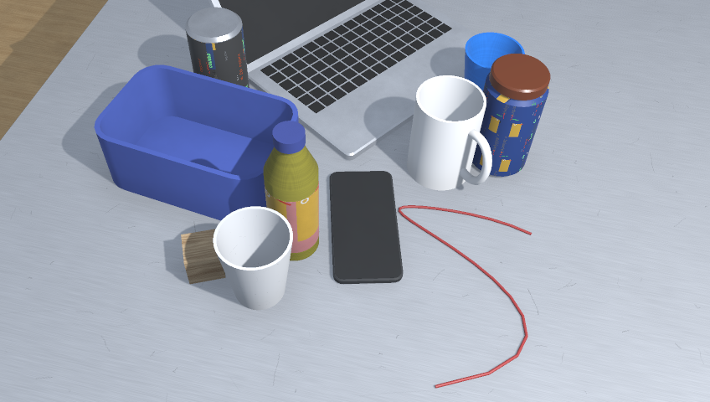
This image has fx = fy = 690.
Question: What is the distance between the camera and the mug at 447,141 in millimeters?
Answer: From where the picture was taken, the mug at 447,141 is about 751 mm away.

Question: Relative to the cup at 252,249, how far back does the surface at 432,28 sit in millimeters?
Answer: Relative to the camera, the surface at 432,28 is deeper than the cup at 252,249 by 280 mm.

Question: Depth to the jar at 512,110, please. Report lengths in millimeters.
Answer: The jar at 512,110 appears at a camera distance of 743 mm.

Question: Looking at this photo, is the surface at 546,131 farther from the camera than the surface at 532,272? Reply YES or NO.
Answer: YES

